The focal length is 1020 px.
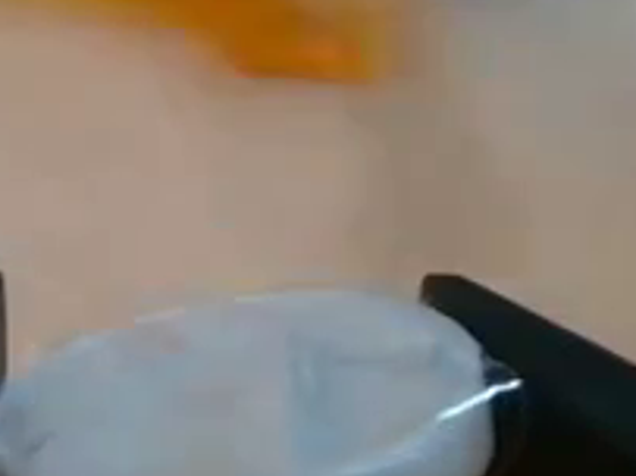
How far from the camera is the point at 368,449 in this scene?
0.08 metres

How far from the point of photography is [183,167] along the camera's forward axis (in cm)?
24.4

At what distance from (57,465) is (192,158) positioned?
0.17 meters

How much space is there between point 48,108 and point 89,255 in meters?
0.04

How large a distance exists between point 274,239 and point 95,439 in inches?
7.00

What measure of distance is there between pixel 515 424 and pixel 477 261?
212 millimetres

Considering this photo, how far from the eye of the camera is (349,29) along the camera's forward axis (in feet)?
0.89

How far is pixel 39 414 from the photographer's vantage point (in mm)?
86

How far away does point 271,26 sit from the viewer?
25.7 centimetres

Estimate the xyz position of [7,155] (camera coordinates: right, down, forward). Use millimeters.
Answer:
(-70, -18, 218)

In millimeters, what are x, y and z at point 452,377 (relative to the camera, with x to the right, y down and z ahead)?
(11, 12, 90)

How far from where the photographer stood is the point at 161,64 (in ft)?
0.79

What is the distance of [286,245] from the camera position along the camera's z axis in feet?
0.86

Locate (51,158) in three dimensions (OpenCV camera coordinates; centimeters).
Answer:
(-6.1, -1.8, 22.4)

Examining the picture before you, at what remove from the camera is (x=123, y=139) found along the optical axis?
235 millimetres

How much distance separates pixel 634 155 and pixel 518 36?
0.195ft

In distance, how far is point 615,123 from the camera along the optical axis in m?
0.33

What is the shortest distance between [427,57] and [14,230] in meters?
0.13
